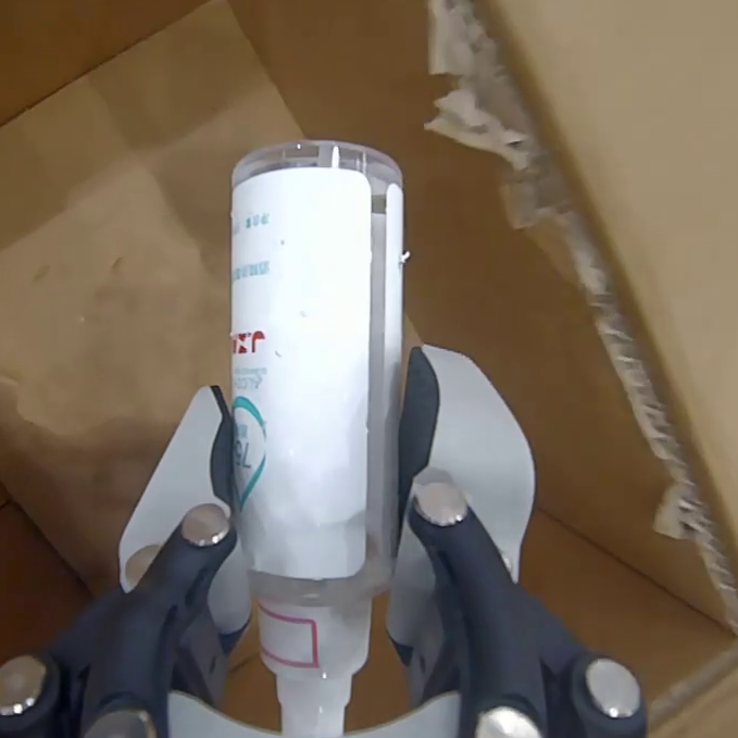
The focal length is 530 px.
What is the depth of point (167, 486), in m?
0.099
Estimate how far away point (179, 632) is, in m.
0.076
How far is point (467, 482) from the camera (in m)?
0.093
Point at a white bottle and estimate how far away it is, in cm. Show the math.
Location: (317, 210)
Opposite edges: (236, 439), (396, 439)
Size in pixels = 396 − 236 = 160 px
Physical size ≈ 3.3 cm
Depth = focal length × physical size ÷ size in pixels = 530 × 3.3 ÷ 160 = 10.9 cm
